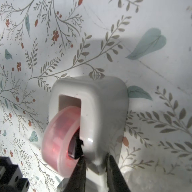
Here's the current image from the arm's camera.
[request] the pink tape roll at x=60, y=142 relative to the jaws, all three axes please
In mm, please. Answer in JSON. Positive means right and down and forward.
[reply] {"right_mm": -26, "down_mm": -27, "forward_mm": -5}
